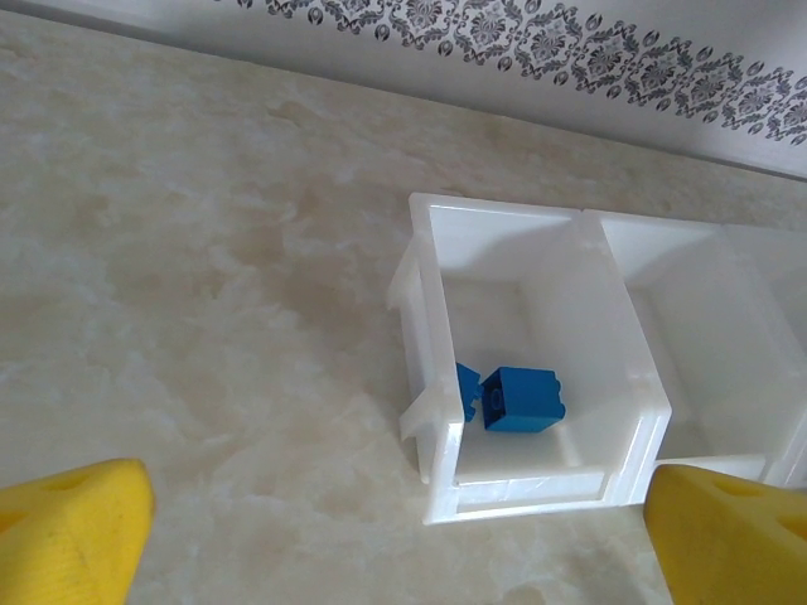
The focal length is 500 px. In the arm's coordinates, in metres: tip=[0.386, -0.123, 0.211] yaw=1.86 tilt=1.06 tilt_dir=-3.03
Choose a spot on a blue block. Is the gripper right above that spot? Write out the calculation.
Blue block: pixel (522, 402)
Going straight down, the gripper lands at: (284, 572)
Offset right in the picture ≈ 0.125 m
Offset up in the picture ≈ 0.092 m
Picture right, in the arm's axes = (cos(yaw), sin(yaw)) = (cos(1.86), sin(1.86)) = (-0.285, 0.958)
Picture up, in the arm's axes = (-sin(yaw), cos(yaw)) = (-0.958, -0.285)
Move = offset right × picture right + offset up × picture up = 0.125 × (-0.285, 0.958) + 0.092 × (-0.958, -0.285) = (-0.124, 0.094) m
Target = tip + move = (0.386, -0.123) + (-0.124, 0.094) = (0.262, -0.029) m
Distance to move = √((-0.124)² + 0.094²) = 0.156 m
Lined up (within 0.02 m)? 0.156 ≥ 0.02, so no
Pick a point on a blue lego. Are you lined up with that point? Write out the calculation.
Blue lego: pixel (469, 378)
Going straight down, the gripper lands at: (284, 572)
Offset right in the picture ≈ 0.092 m
Offset up in the picture ≈ 0.104 m
Picture right, in the arm's axes = (cos(yaw), sin(yaw)) = (cos(1.86), sin(1.86)) = (-0.285, 0.958)
Picture up, in the arm's axes = (-sin(yaw), cos(yaw)) = (-0.958, -0.285)
Move = offset right × picture right + offset up × picture up = 0.092 × (-0.285, 0.958) + 0.104 × (-0.958, -0.285) = (-0.126, 0.058) m
Target = tip + move = (0.386, -0.123) + (-0.126, 0.058) = (0.260, -0.065) m
Distance to move = √((-0.126)² + 0.058²) = 0.139 m
Lined up (within 0.02 m)? 0.139 ≥ 0.02, so no
